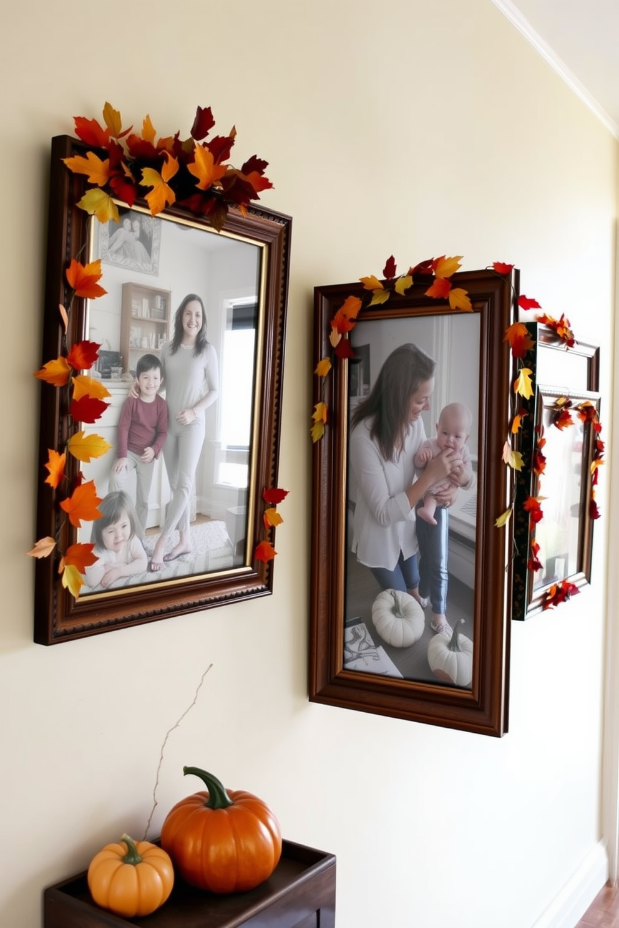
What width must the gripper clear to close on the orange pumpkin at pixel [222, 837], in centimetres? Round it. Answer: 12 centimetres
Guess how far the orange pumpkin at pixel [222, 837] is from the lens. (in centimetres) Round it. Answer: 141 centimetres
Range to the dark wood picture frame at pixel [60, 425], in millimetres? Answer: 1359 millimetres
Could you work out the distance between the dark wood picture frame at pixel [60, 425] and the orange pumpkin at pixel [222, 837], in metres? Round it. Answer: 0.46 metres
